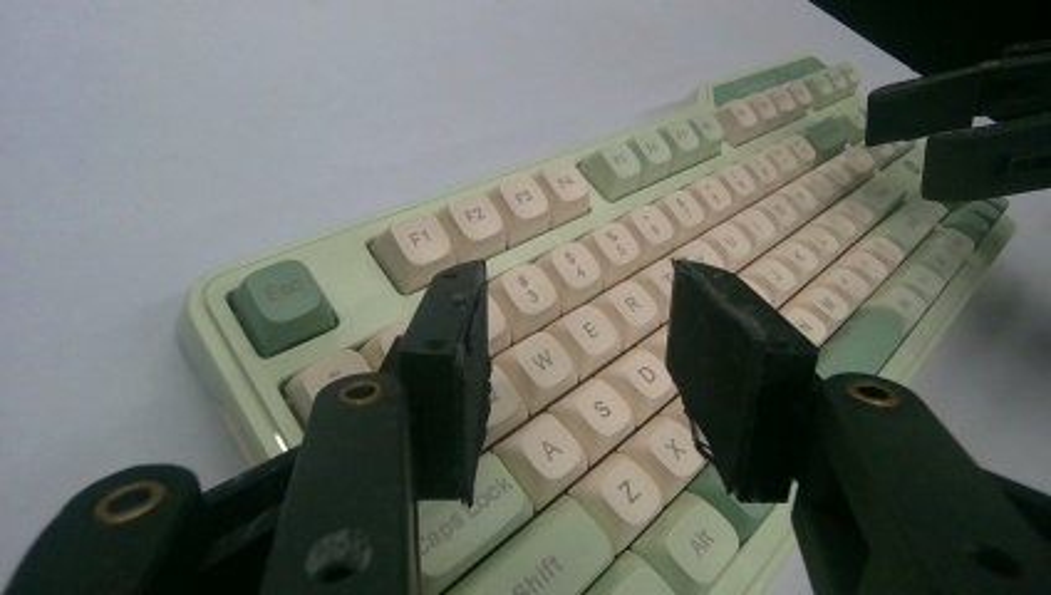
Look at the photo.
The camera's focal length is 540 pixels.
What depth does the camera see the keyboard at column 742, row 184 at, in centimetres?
approx. 21.1 centimetres

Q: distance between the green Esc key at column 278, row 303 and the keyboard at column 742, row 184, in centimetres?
approx. 17.3 centimetres

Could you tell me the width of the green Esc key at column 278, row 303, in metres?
approx. 0.020 metres

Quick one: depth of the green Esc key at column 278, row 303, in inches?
approx. 4.8 inches

